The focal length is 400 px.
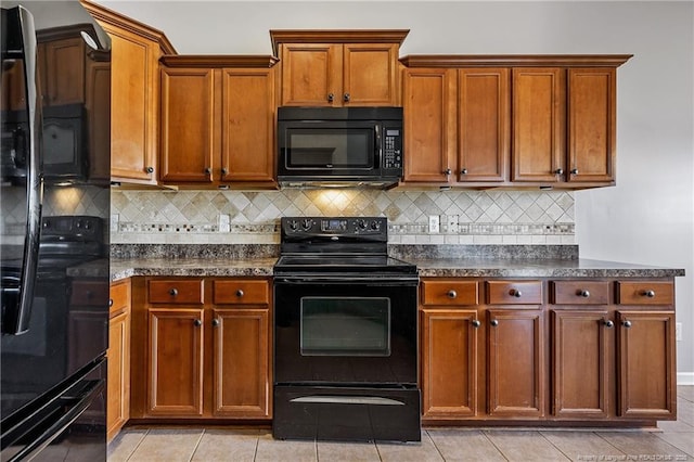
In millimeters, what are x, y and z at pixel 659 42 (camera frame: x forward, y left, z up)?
(2844, -2248, 1352)

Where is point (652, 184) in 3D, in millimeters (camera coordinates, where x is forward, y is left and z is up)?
(2820, -2176, 329)

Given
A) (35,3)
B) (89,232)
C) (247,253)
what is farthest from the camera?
(247,253)

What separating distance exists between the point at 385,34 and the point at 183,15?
4.94 feet

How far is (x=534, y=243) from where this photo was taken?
9.14 feet

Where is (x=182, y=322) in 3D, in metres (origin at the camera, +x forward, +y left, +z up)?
(2.13, 0.88, -0.49)

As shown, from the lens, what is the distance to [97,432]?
141cm

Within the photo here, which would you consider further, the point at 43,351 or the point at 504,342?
the point at 504,342

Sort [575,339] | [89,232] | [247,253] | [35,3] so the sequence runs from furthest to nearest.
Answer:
1. [247,253]
2. [575,339]
3. [89,232]
4. [35,3]

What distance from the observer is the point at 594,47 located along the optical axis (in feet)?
9.37

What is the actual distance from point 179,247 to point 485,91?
2.26 m

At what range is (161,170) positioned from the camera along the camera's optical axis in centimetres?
243

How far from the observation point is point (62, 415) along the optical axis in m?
1.19

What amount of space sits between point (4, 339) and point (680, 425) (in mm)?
3166

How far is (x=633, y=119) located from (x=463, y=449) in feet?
8.29

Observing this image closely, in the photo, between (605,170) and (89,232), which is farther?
(605,170)

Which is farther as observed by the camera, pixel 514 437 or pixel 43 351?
pixel 514 437

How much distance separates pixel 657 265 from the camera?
2824 millimetres

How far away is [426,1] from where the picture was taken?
2852 mm

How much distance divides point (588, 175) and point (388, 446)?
198 centimetres

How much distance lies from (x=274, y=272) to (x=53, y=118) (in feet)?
4.04

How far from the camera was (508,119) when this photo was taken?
244 centimetres

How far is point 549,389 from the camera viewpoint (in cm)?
214
